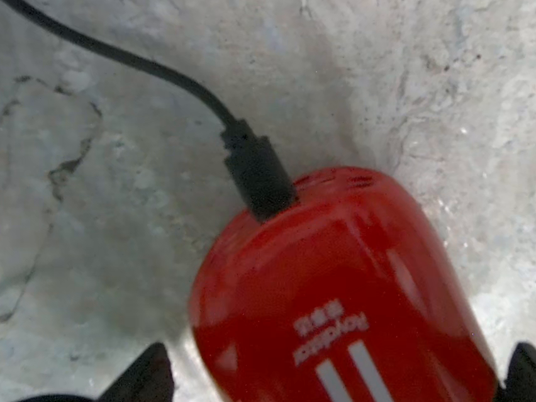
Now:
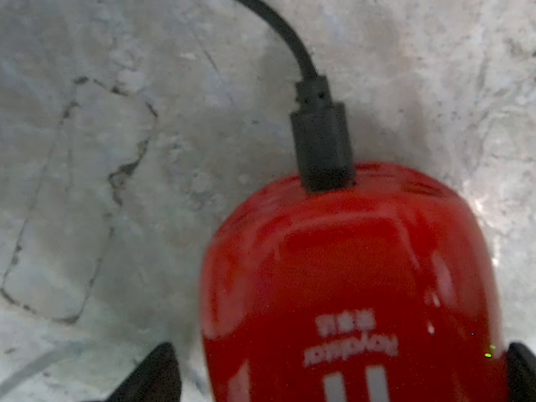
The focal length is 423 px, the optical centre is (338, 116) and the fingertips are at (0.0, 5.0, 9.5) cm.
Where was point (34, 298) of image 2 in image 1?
out of view
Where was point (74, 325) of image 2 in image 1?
[7, 323]
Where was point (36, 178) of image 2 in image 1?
out of view
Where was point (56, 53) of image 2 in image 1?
out of view
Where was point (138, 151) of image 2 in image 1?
[81, 149]
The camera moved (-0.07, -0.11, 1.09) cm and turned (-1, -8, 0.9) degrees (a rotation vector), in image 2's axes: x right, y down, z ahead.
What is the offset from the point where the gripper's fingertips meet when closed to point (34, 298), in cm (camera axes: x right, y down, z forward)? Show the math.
Match in image 1: out of view, so can't triangulate
Depth ≈ 10.0 cm
Right of the camera ≈ -7.2 cm
Down from the camera ≈ 4.0 cm
From the fingertips = (right, down, depth) − fingertips = (-7.2, 4.0, 10.0) − (0.0, 5.0, 9.5) = (-7.2, -1.0, 0.5) cm
Between the fingers? no
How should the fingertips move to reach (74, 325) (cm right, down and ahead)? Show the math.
Match in image 1: (7, 323)
Lens distortion: small
Without the rotation = (7, 323) rotated by (1, 8, -0.9) degrees = (98, 300)
Shift in y = 300 − 325 = -25 px
Pixels from centre = 300 − 116 = 184 px
Depth = (focal length × move down − pixels from centre × move ahead) ÷ shift = (423 × (-0.11) − 184 × 1.09) ÷ (-25) = (-46.53 − 200.56) ÷ (-25) = -247.09 ÷ (-25) = 9.9 cm
Right of the camera ≈ -6.2 cm
Down from the camera ≈ 4.6 cm
From the fingertips = (right, down, depth) − fingertips = (-6.2, 4.6, 9.9) − (0.0, 5.0, 9.5) = (-6.2, -0.4, 0.4) cm
Between the fingers? no
